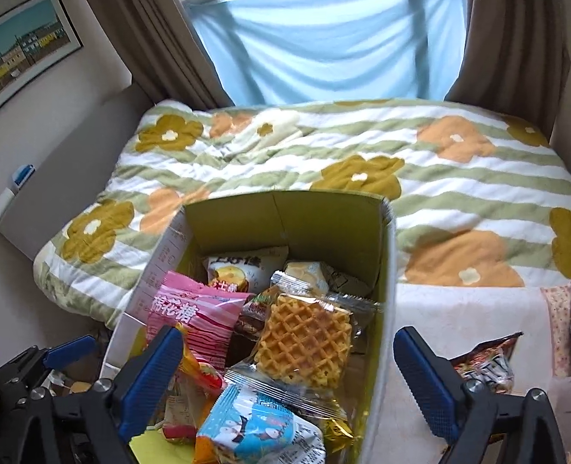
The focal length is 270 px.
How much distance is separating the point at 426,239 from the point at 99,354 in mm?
1353

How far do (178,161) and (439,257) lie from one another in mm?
942

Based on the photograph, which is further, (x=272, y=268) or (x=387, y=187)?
(x=387, y=187)

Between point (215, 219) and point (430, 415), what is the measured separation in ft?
0.997

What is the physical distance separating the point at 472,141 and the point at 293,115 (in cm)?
69.0

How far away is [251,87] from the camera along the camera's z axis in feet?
4.461

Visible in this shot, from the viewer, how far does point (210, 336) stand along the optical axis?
8.62 inches

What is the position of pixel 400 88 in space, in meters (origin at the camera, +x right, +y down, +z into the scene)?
(0.596, -0.769, 1.148)

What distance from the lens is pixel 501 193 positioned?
55.5 centimetres

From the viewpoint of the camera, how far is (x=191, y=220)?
0.327 meters

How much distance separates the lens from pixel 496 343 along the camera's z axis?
0.183m

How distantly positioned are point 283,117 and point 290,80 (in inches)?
18.82

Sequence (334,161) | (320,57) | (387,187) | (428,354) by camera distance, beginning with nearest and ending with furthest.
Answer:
1. (428,354)
2. (387,187)
3. (334,161)
4. (320,57)

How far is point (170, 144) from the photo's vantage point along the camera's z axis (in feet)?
3.282

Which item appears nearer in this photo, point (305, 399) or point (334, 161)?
point (305, 399)

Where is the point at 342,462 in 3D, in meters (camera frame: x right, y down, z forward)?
(0.057, 0.226, 0.182)

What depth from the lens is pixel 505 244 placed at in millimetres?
463

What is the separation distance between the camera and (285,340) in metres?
0.207

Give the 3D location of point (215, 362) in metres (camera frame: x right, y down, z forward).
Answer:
(-0.066, 0.121, 0.218)

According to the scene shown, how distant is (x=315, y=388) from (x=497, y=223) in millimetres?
621

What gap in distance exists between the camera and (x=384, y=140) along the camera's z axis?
80.8 cm

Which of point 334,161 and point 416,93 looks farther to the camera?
point 416,93

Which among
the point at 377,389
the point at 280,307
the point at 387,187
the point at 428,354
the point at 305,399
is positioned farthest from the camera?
the point at 387,187
